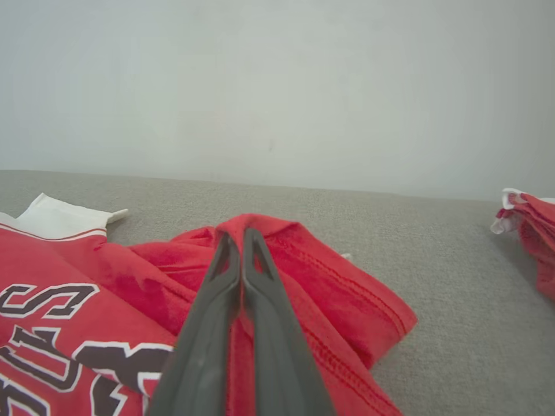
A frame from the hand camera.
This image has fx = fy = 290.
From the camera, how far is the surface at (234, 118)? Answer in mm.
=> ~486 mm
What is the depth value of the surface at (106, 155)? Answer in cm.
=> ~56.6 cm
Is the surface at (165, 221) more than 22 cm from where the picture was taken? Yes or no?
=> yes
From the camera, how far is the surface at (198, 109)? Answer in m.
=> ~0.488 m
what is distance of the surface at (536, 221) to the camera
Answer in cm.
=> ~22.0 cm
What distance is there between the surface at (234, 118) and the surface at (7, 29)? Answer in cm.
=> ~45.5 cm
